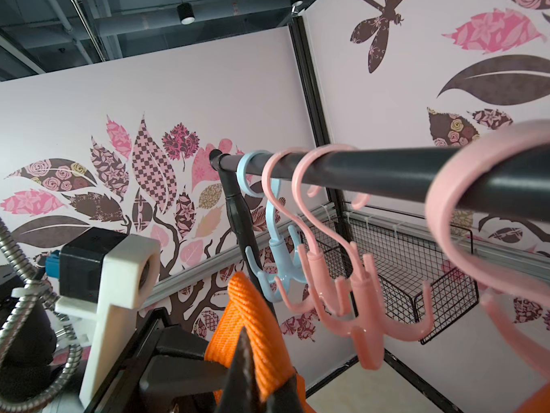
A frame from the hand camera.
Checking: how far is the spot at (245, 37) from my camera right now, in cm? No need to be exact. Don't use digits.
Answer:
sixty-six centimetres
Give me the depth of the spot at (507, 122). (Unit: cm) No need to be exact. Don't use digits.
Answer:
forty-one centimetres
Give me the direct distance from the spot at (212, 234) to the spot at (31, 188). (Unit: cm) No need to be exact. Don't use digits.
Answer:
thirty-nine centimetres
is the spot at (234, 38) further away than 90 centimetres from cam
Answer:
no
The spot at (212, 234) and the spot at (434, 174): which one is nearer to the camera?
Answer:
the spot at (434, 174)
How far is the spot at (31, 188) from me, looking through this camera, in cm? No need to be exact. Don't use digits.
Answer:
fifty-two centimetres
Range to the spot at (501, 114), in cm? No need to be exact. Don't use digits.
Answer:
forty-one centimetres
